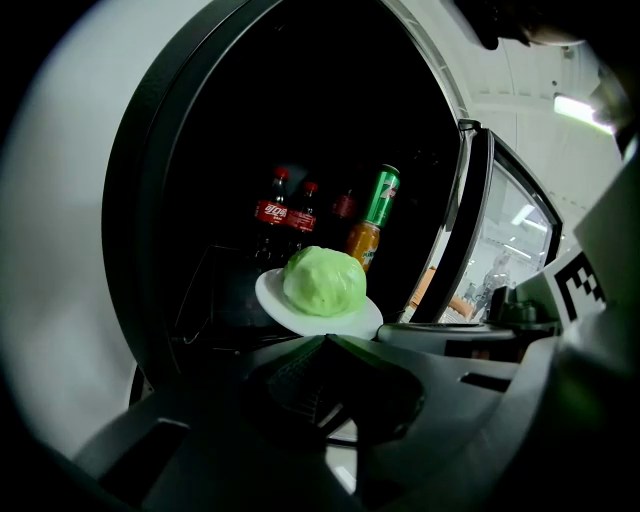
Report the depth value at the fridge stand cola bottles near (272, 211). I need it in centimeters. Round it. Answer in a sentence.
The fridge stand cola bottles near (272, 211) has a depth from the camera of 23 centimeters.

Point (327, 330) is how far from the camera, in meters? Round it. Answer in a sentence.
Point (327, 330) sits 0.14 meters from the camera.

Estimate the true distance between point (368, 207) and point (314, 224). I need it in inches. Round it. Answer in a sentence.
The distance of point (368, 207) from point (314, 224) is about 4 inches.

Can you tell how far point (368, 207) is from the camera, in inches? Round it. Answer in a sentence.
The distance from the camera to point (368, 207) is 10 inches.

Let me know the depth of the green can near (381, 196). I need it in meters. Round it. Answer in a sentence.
The green can near (381, 196) is at a depth of 0.25 meters.

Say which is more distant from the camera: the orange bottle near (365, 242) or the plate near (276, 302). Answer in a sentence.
Depth comparison of the orange bottle near (365, 242) and the plate near (276, 302): the farther is the orange bottle.

